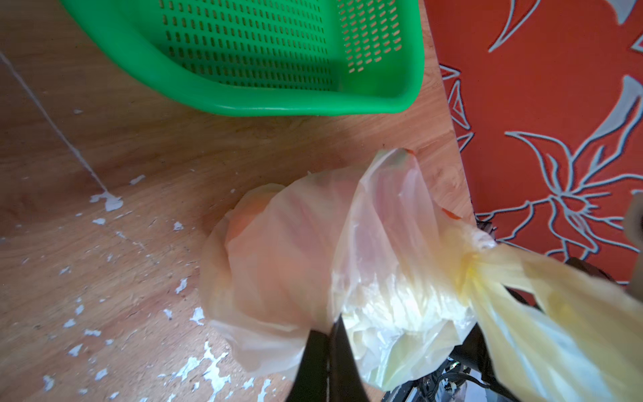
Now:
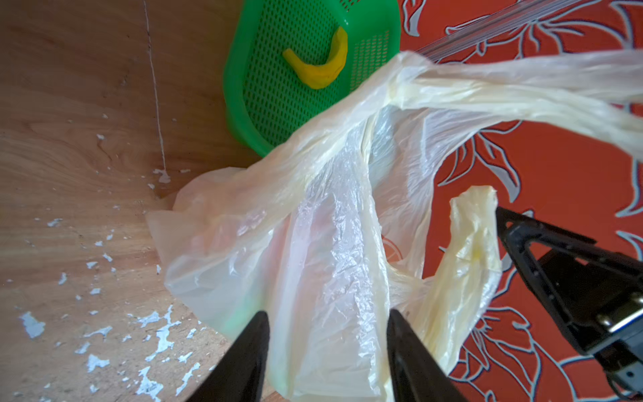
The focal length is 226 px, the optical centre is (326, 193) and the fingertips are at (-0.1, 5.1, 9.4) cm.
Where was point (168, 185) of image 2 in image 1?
[125, 209]
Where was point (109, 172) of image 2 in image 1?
[23, 230]
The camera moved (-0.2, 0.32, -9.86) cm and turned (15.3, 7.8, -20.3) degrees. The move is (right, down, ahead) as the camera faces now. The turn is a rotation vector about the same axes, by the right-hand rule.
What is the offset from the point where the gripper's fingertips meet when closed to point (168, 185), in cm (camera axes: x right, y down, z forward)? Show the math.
Match in image 1: (125, 209)
Lens distortion: small
With the camera's turn undone = (125, 209) rotated by (-15.3, -7.8, 20.3) degrees = (56, 187)
Shift in x = 56 − 168 = -112 px
Pixels from centre = 56 − 326 = -270 px
Depth = (focal length × move right − pixels from centre × move ahead) / shift = (226 × (-0.2) − (-270) × (-9.86)) / (-112) = (-45.2 − 2662.2) / (-112) = -2707.4 / (-112) = 24.2 cm
Right of the camera = (x − centre x) × depth / focal length = (168 − 326) × 24.2 / 226 = -16.9 cm
Down from the camera = (y − centre y) × depth / focal length = (185 − 193) × 24.2 / 226 = -0.9 cm
Offset = (right, down, depth) − fingertips = (-16.9, -0.9, 24.2) − (-0.1, 5.1, 9.4) = (-16.8, -6.0, 14.8) cm
Would closing now pinch that exact spot? no
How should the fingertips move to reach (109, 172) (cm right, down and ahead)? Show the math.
Match in image 1: (23, 230)
Lens distortion: small
With the camera's turn undone = (23, 230) rotated by (-15.3, -7.8, 20.3) degrees = (-93, 165)
Shift in x = -93 − 109 = -202 px
Pixels from centre = -93 − 326 = -419 px
Depth = (focal length × move right − pixels from centre × move ahead) / shift = (226 × (-0.2) − (-419) × (-9.86)) / (-202) = (-45.2 − 4131.34) / (-202) = -4176.54 / (-202) = 20.7 cm
Right of the camera ≈ -20.0 cm
Down from the camera ≈ -1.8 cm
Offset = (right, down, depth) − fingertips = (-20.0, -1.8, 20.7) − (-0.1, 5.1, 9.4) = (-19.9, -6.9, 11.3) cm
Would closing now pinch that exact spot? no
